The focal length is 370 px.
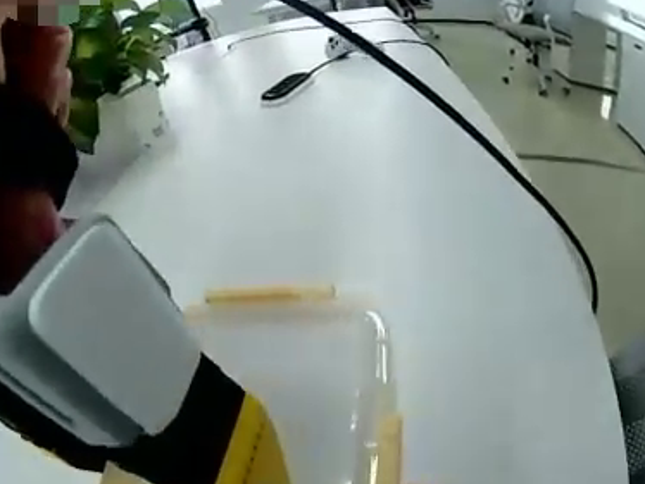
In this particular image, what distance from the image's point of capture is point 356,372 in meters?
0.203

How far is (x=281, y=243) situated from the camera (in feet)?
0.983

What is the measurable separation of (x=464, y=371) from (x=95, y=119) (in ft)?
1.736

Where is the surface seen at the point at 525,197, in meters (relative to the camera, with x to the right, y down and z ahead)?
(0.182, -0.049, 0.293)

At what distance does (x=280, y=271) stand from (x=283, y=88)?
1.354ft

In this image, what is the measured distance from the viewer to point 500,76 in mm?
2875

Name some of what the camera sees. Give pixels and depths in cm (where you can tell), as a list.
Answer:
- clear plastic container [306,448]
- white table [433,223]: 28.5 cm
- potted plant [116,43]: 40.0 cm
- yellow latch [266,295]
- black cable [464,123]

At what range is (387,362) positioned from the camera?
20.1 cm

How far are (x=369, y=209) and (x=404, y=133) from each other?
0.477 feet

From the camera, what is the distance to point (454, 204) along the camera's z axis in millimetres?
298

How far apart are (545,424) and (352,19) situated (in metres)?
1.326

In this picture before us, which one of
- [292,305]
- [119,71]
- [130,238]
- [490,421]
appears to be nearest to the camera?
[490,421]

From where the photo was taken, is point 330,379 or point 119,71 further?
point 119,71

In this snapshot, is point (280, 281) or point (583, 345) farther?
point (280, 281)

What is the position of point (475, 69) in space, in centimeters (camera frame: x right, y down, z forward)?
(147.0, -173.6, 304.8)

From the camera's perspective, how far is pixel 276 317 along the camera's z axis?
24.4 cm

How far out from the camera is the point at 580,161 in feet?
5.923

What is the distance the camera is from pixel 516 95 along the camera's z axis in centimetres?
253.3
